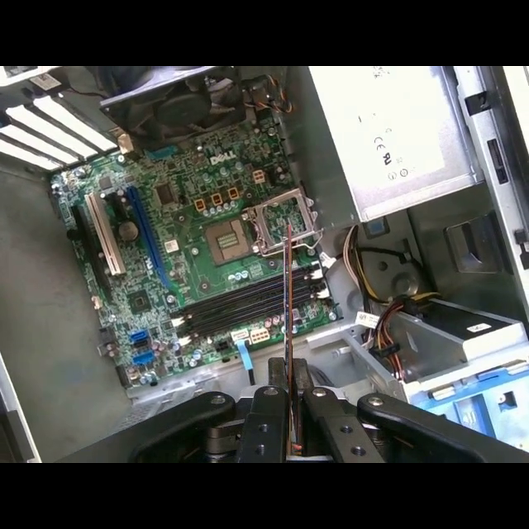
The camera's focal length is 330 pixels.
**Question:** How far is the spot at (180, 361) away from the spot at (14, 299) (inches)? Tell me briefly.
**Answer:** Straight-line distance, the spot at (180, 361) to the spot at (14, 299): 6.4in.

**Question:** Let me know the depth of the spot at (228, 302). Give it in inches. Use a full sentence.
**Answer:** Seen from the camera, the spot at (228, 302) lies at a depth of 13.5in.

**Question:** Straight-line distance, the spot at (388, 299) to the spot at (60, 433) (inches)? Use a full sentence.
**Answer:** The straight-line distance between the spot at (388, 299) and the spot at (60, 433) is 12.1in.

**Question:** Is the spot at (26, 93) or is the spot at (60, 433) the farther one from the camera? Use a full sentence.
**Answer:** Depth comparison of the spot at (26, 93) and the spot at (60, 433): the farther is the spot at (60, 433).

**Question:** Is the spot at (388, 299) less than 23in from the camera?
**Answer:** Yes.

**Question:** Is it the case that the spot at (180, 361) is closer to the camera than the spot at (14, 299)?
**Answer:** No.

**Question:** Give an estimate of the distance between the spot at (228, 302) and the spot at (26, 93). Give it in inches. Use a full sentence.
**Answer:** The segment joining the spot at (228, 302) and the spot at (26, 93) has a length of 9.2in.

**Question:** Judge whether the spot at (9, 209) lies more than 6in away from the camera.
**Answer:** Yes.

